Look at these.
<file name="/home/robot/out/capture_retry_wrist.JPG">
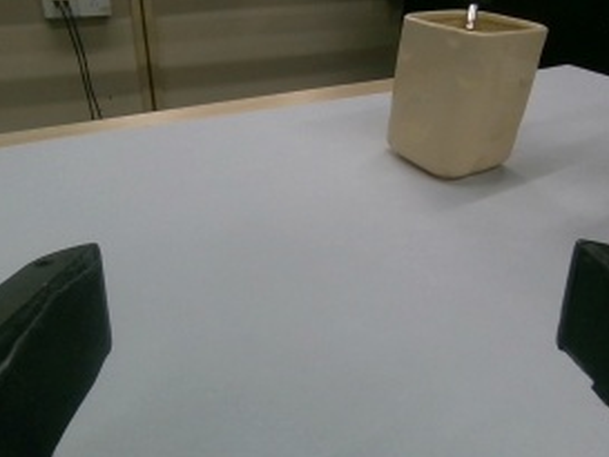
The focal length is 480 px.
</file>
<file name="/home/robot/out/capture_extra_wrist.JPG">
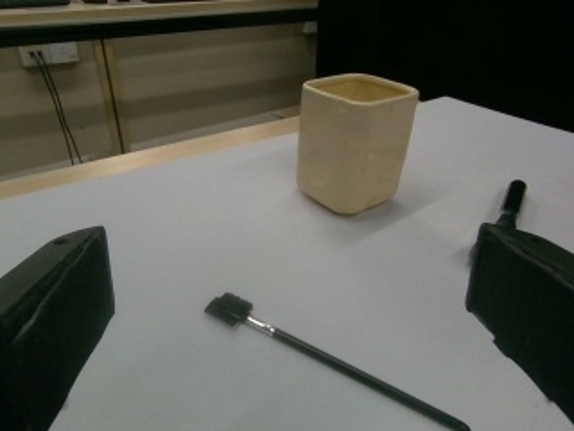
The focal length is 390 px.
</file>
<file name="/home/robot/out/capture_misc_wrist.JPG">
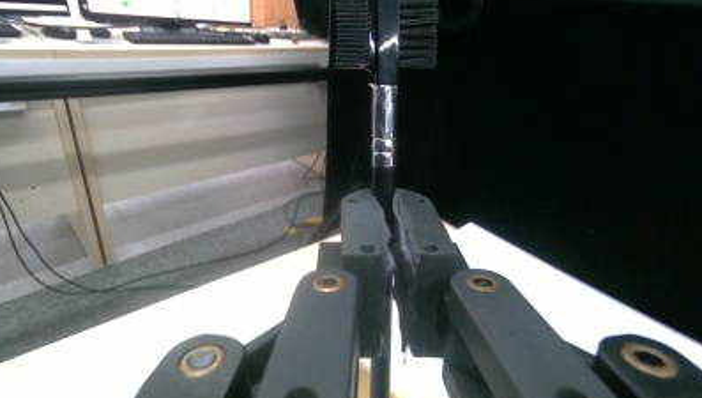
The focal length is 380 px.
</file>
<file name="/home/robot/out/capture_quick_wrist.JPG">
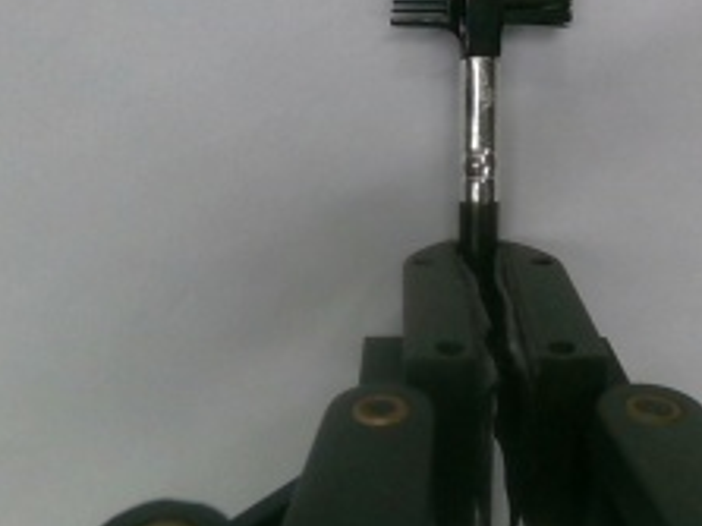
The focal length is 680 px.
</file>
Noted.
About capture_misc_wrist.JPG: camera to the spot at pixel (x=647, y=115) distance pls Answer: 705 mm
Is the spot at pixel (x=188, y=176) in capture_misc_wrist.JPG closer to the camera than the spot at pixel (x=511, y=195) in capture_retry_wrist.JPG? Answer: nope
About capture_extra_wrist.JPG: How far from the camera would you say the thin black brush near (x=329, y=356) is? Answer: 232 mm
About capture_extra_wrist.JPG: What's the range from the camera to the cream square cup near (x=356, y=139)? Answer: 318 mm
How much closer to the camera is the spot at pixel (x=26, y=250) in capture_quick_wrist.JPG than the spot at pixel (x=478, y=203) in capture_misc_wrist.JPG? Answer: 909 mm
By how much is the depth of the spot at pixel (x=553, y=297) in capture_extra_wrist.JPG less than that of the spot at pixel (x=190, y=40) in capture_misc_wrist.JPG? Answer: 1239 mm
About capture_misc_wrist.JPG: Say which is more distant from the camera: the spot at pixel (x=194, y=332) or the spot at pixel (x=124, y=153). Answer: the spot at pixel (x=124, y=153)
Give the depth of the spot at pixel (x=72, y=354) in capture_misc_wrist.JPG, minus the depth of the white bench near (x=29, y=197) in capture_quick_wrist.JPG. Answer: 213 mm
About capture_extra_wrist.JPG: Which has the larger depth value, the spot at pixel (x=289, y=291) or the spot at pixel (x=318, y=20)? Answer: the spot at pixel (x=318, y=20)
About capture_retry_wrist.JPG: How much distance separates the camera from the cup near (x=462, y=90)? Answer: 329 mm
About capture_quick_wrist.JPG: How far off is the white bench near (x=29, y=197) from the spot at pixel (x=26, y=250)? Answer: 8 mm
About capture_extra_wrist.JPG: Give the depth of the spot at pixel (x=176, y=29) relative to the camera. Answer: 1053 mm
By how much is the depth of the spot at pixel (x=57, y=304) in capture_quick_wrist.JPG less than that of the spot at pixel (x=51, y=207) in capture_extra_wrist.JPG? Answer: 244 mm
